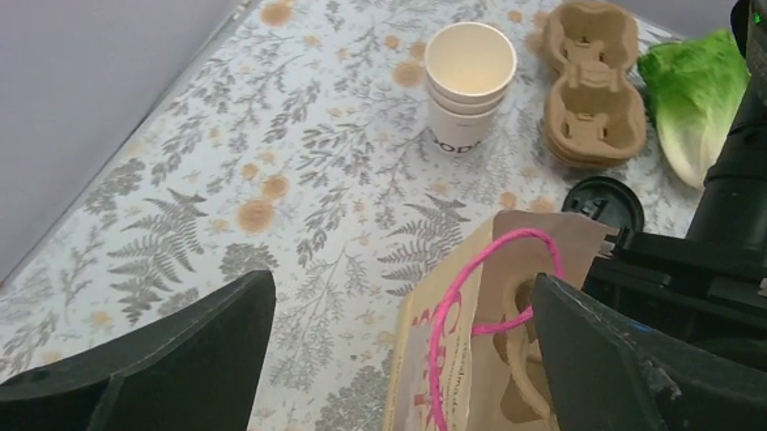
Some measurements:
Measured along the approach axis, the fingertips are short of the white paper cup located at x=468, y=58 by 36.4 cm.
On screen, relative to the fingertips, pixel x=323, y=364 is lower.
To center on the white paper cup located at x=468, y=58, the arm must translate right.
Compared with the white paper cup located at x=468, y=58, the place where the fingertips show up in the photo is lower.
